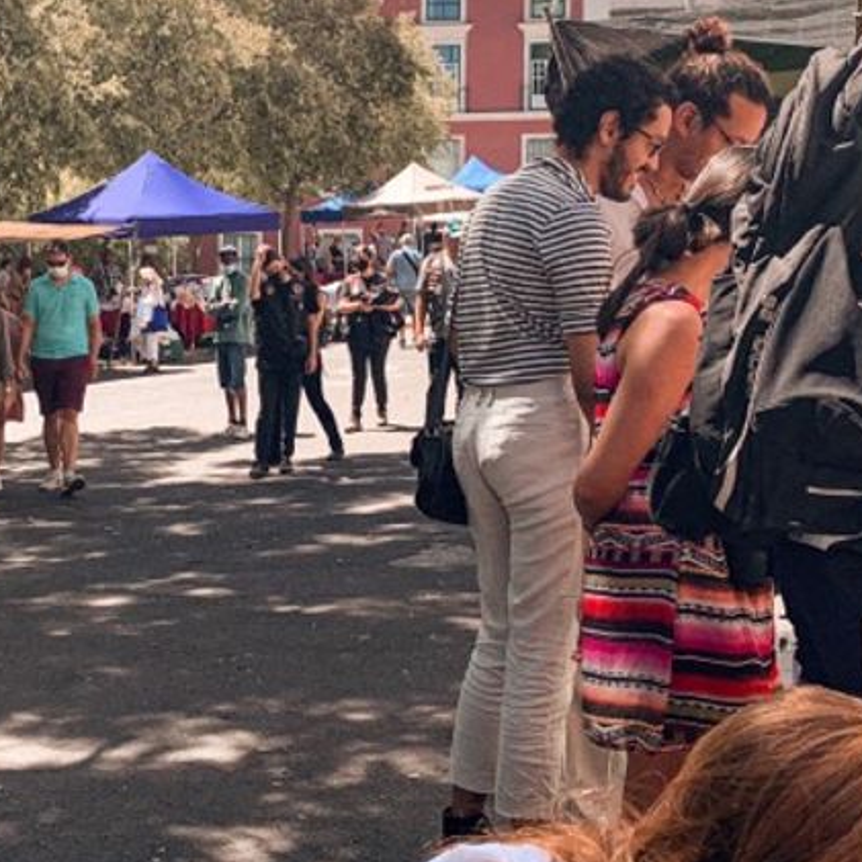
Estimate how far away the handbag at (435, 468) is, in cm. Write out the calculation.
Edge pixels: (428, 425), (447, 527)
True size ~ 28.2 cm
Apparent size = sqrt((447 - 428)**2 + (527 - 425)**2) = 104 px
Focal length ~ 1710 px
Depth = focal length * true size / apparent size = 1710 * 28.2 / 104 = 463.7 cm
